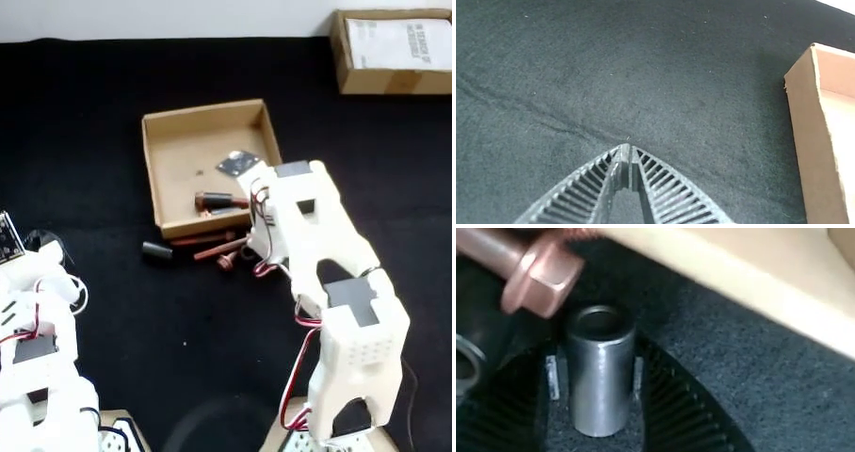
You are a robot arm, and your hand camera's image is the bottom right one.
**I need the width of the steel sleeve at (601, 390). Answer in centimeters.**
Roughly 2.0 cm.

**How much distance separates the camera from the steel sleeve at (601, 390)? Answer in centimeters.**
Roughly 12.1 cm from the viewpoint.

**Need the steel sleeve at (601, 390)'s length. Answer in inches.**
It's 1.6 in long.

